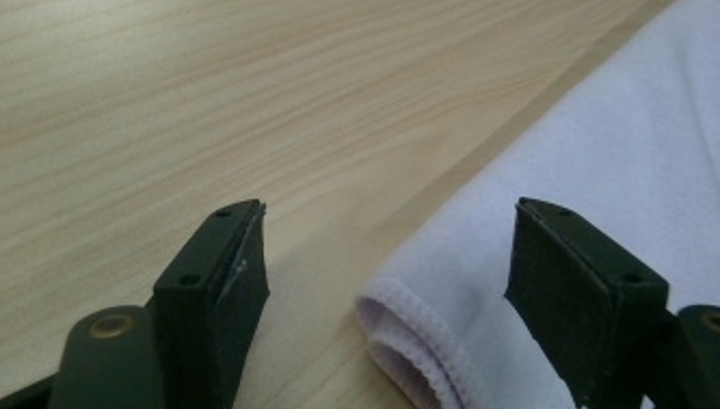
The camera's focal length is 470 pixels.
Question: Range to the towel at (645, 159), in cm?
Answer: approx. 17.3 cm

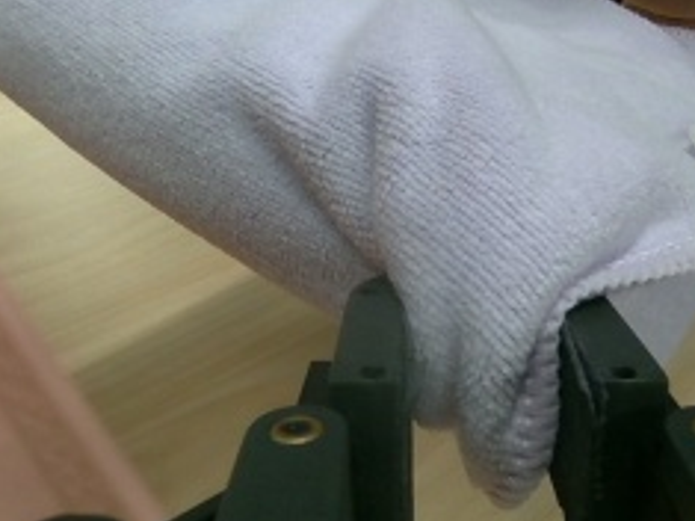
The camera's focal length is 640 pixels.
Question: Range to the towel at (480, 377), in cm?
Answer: approx. 8.8 cm

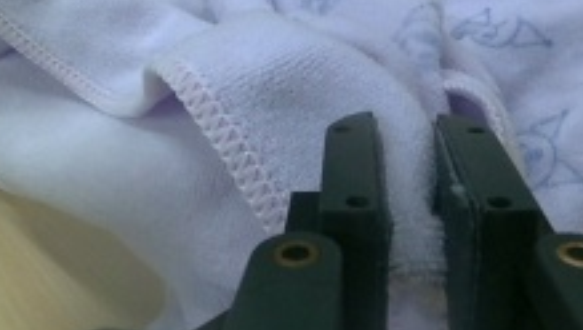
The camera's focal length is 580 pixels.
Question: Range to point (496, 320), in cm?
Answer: approx. 7.8 cm

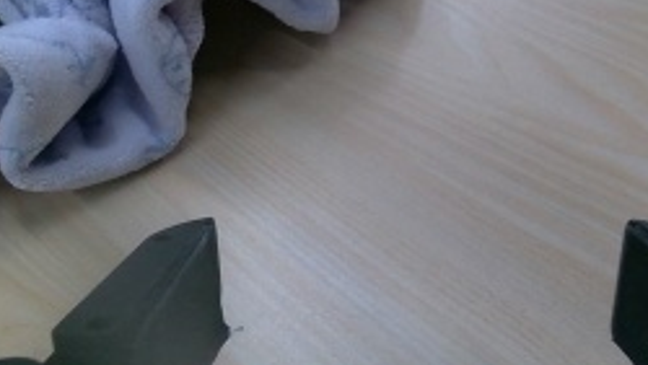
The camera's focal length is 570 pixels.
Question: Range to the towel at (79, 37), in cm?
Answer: approx. 17.7 cm

